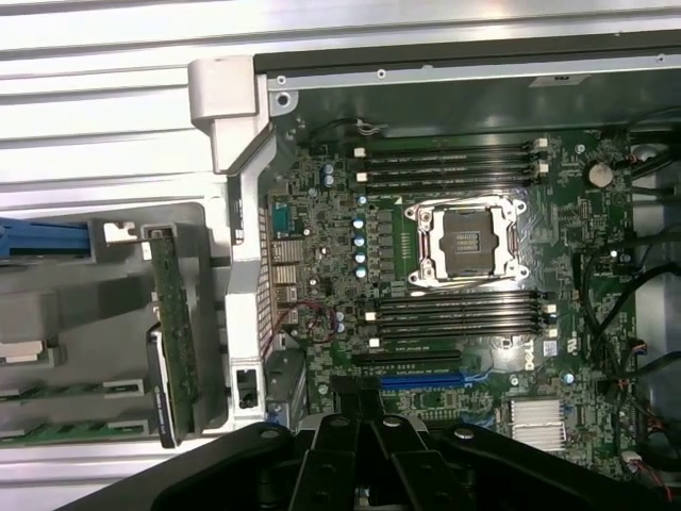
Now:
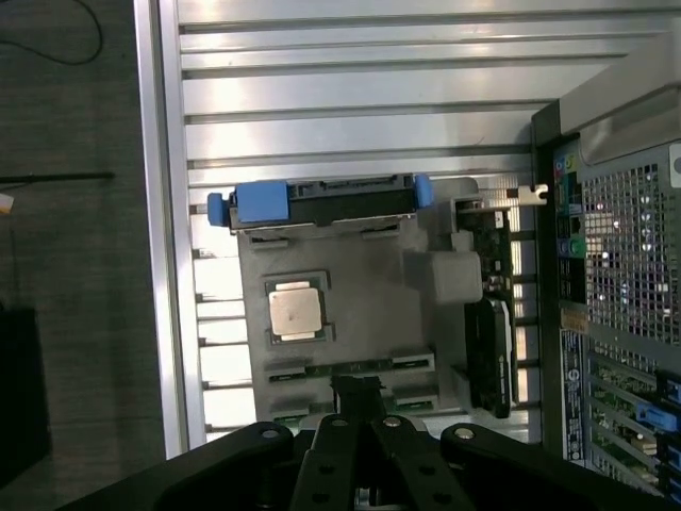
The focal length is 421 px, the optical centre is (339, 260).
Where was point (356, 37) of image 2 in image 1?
[90, 66]
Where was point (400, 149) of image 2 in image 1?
[132, 175]
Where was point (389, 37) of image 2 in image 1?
[122, 65]
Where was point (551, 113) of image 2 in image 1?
hidden
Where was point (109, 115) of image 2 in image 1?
hidden
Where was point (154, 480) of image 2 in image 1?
on the gripper
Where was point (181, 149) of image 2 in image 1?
out of view
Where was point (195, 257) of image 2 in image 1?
out of view
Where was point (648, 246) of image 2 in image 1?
hidden
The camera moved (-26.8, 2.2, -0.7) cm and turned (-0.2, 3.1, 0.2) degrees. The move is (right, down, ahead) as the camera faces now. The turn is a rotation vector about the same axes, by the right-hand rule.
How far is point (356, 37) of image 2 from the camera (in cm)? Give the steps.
In image 1: (90, 66)
Lens distortion: small
Corrected for the turn = (90, 66) rotated by (0.2, -3.1, -0.2) degrees = (57, 58)
Shift in x = 57 - 356 = -299 px
Pixels from centre = 57 - 339 = -282 px
Depth = (focal length * move right - pixels from centre * move ahead) / shift = (421 * (-26.8) - (-282) * (-0.7)) / (-299) = (-11282.8 - 197.4) / (-299) = -11480.2 / (-299) = 38.4 cm
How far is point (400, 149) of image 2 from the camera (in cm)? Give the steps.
In image 1: (132, 175)
Lens distortion: small
Corrected for the turn = (132, 175) rotated by (0.2, -3.1, -0.2) degrees = (102, 172)
Shift in x = 102 - 400 = -298 px
Pixels from centre = 102 - 339 = -237 px
Depth = (focal length * move right - pixels from centre * move ahead) / shift = (421 * (-26.8) - (-237) * (-0.7)) / (-298) = (-11282.8 - 165.9) / (-298) = -11448.7 / (-298) = 38.4 cm
